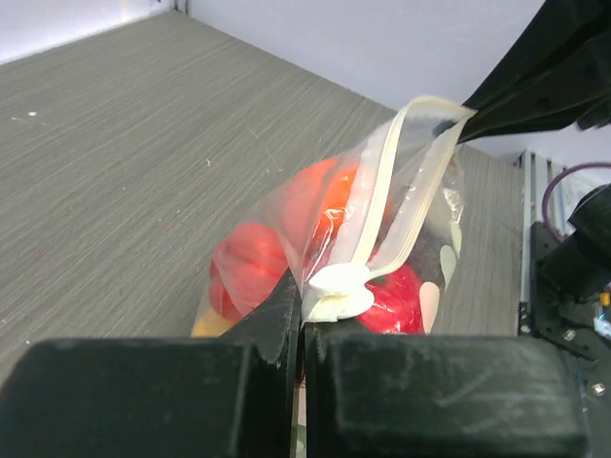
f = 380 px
the point at (300, 167)–the point at (136, 264) distance (centimetres): 23.6
the point at (220, 68)–the point at (21, 309) distance (centimetres): 46.5
the point at (132, 18)–the point at (258, 291) distance (centimetres): 68.0
nearer the camera, the point at (89, 26) or the point at (258, 291): point at (258, 291)
camera depth of the point at (132, 18) (centimetres): 66.8
